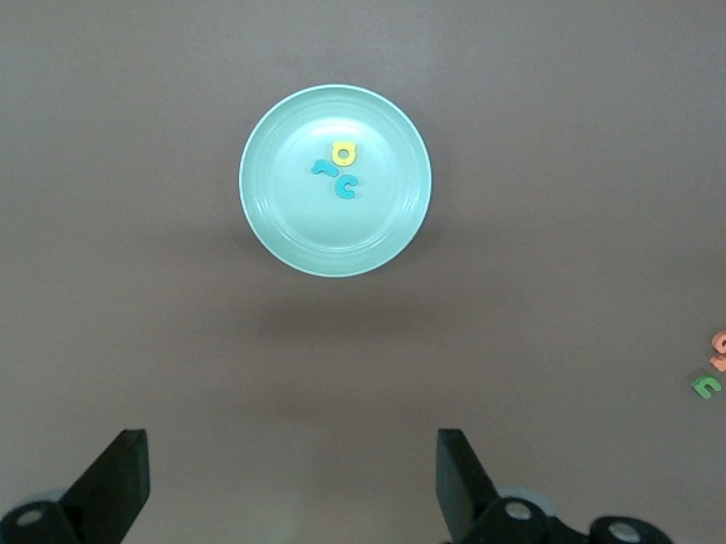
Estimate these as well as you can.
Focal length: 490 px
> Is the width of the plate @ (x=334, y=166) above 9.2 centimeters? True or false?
True
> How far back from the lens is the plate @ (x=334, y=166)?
It's roughly 0.518 meters from the lens.
